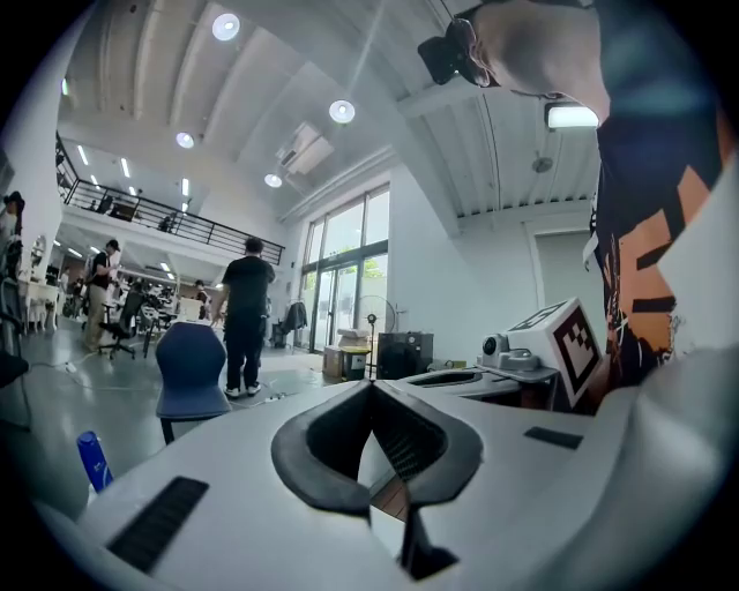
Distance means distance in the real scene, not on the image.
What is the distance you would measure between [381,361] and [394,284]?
138.9cm

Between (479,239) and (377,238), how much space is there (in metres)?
2.206

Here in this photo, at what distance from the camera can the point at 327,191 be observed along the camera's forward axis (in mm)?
4342

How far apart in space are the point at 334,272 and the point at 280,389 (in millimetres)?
3156

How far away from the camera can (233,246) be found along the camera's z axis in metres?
4.601

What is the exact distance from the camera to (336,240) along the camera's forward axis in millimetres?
4685

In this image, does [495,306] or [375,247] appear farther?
[375,247]

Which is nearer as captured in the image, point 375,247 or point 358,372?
point 358,372

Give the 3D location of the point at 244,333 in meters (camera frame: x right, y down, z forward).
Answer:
(-1.329, 0.410, 1.574)

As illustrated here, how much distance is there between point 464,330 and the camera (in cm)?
219.6

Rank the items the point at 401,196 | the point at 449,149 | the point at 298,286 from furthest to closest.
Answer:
1. the point at 298,286
2. the point at 401,196
3. the point at 449,149

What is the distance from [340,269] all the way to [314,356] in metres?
2.329

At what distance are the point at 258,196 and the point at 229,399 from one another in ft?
20.871

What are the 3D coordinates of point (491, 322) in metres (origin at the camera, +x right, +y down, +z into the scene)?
(1.575, 0.374, 1.999)

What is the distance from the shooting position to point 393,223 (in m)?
3.228

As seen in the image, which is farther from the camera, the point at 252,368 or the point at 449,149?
the point at 252,368

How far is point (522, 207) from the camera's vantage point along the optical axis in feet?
6.003

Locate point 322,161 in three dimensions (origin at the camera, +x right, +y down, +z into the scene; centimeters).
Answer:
(-130.2, -361.9, 395.8)

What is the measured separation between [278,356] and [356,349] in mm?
2232

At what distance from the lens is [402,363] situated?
1.908 meters

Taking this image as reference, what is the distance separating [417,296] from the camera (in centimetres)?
270.5

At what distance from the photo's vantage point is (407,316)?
2.755 meters

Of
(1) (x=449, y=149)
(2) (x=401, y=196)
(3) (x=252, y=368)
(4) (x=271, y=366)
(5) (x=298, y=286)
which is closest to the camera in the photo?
(1) (x=449, y=149)
